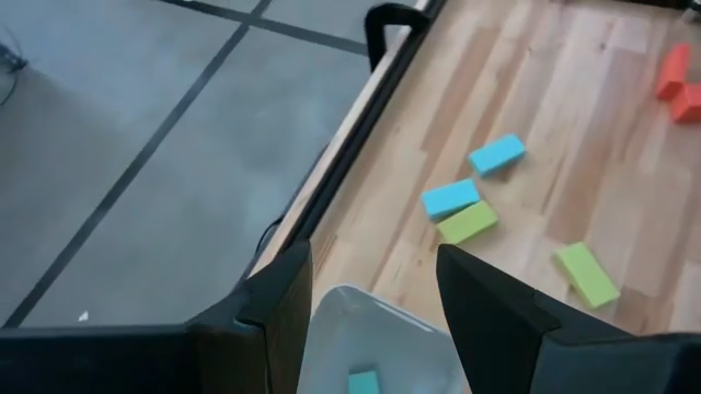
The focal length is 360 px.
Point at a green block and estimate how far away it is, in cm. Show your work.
Pixel: (475, 218)
Edge pixels: (442, 236), (492, 210)
Apparent size = sqrt((492 - 442)**2 + (236 - 210)**2) = 56 px
True size ~ 6.2 cm
Distance from the camera = focal length * true size / apparent size = 360 * 6.2 / 56 = 39.9 cm
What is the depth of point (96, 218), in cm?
159.9
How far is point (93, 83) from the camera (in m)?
1.99
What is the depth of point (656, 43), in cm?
45.8
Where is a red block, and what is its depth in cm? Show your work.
Pixel: (675, 66)
Edge pixels: (666, 100), (680, 44)
Apparent size = sqrt((680 - 666)**2 + (100 - 44)**2) = 58 px
True size ~ 6.9 cm
Distance from the camera = focal length * true size / apparent size = 360 * 6.9 / 58 = 42.8 cm
